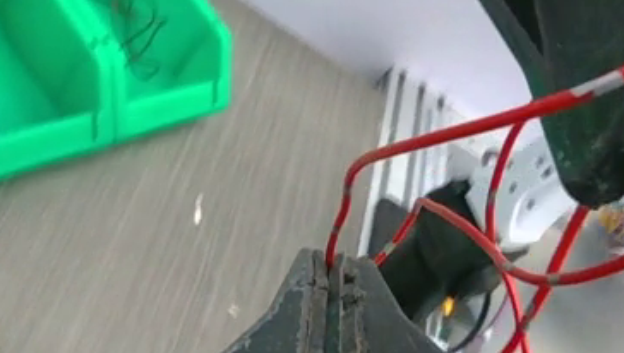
Q1. What is the range offset of the spot at pixel (444, 67) behind the spot at pixel (292, 148)?
A) 0.24 m
B) 0.16 m
A1. B

Q2. Which is nearest the camera out of the spot at pixel (571, 168) and the spot at pixel (170, 83)?
A) the spot at pixel (571, 168)
B) the spot at pixel (170, 83)
A2. A

Q3. What is the distance between the camera and the spot at pixel (458, 48)?
A) 0.44 m
B) 0.22 m
C) 1.70 m
D) 0.86 m
A3. D

Q4. Compute the depth difference, the spot at pixel (342, 149) minus the spot at pixel (515, 40).
A) 0.17 m
B) 0.66 m
C) 0.33 m
A4. B

Q5. what is distance between the spot at pixel (444, 67) and the spot at pixel (571, 168)
A) 0.49 m
B) 0.83 m
A5. B

